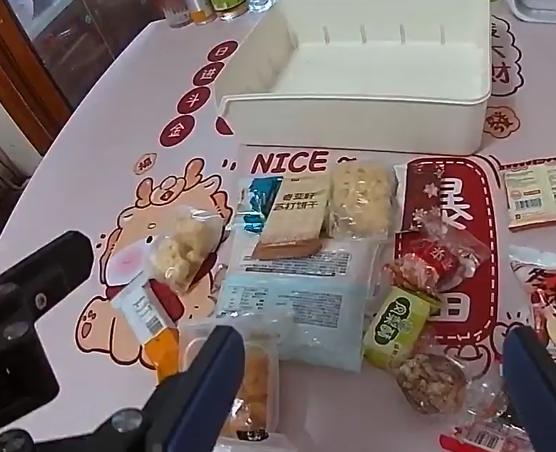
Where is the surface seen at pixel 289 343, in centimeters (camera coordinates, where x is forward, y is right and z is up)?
(35.5, 0.7, -9.7)

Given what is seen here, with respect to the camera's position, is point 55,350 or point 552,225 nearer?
point 552,225

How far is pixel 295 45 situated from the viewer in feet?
2.148

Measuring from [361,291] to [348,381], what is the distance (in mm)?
78

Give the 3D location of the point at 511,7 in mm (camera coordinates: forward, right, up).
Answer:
(551, 351, 350)

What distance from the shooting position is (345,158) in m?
0.492

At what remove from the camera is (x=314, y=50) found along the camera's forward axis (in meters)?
0.641

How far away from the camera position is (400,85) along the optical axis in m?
0.542

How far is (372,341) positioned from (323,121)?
242mm

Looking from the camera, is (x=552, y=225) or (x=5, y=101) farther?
(x=5, y=101)

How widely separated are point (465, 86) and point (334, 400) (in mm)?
414

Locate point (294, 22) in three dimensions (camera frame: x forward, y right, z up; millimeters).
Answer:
(630, 15, 316)

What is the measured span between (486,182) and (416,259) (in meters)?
0.135

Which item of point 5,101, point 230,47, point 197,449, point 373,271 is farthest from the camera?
point 5,101

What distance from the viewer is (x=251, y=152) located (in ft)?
1.792

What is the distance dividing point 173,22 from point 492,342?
87.1 centimetres

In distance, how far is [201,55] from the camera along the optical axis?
2.463 ft

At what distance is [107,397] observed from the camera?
40.9 cm

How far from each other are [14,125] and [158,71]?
3.318 ft

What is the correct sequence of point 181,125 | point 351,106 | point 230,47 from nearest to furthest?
point 351,106 → point 181,125 → point 230,47

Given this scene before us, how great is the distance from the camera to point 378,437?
0.312 metres

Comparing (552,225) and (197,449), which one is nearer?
(197,449)

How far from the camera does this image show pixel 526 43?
0.526m
